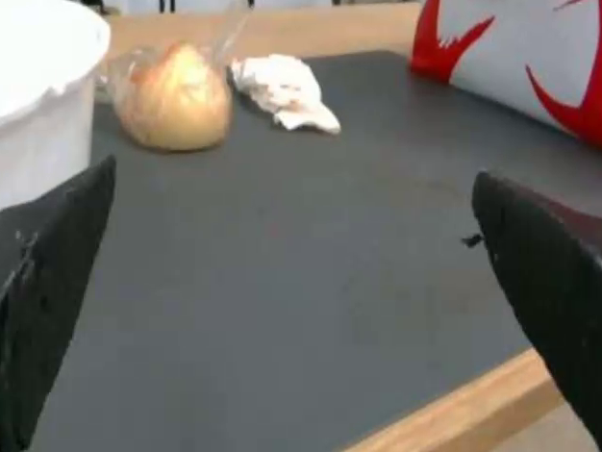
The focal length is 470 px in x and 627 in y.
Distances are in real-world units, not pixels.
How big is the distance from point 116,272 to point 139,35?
43.9 cm

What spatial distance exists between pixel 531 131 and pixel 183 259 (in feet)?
1.201

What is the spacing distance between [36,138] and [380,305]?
0.591ft

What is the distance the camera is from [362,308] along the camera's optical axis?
0.845 ft

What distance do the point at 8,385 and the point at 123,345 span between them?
146 mm

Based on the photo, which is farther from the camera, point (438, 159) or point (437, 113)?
point (437, 113)

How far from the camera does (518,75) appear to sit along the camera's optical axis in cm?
47.1

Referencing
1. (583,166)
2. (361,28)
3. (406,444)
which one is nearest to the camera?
(406,444)

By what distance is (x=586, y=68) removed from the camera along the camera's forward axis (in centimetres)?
41.5

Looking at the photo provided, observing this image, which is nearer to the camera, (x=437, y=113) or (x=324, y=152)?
(x=324, y=152)

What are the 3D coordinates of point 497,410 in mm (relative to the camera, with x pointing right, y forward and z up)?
(89, 226, -63)

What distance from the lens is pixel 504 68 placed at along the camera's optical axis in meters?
0.482

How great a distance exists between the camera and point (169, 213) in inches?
11.69

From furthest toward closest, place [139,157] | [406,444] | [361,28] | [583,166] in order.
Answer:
[361,28]
[583,166]
[139,157]
[406,444]

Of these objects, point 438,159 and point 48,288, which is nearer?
point 48,288

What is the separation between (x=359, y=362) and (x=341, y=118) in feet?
0.823

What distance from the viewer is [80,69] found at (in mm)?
185

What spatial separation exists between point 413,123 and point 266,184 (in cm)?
18.4

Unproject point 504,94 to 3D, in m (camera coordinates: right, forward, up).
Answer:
(0.208, 0.494, 0.102)

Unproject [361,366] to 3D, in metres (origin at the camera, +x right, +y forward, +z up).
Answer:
(0.028, 0.228, -0.050)

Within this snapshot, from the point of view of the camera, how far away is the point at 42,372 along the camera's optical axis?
8.8 cm

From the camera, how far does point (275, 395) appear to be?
20.9 centimetres

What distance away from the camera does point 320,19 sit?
2.547 feet
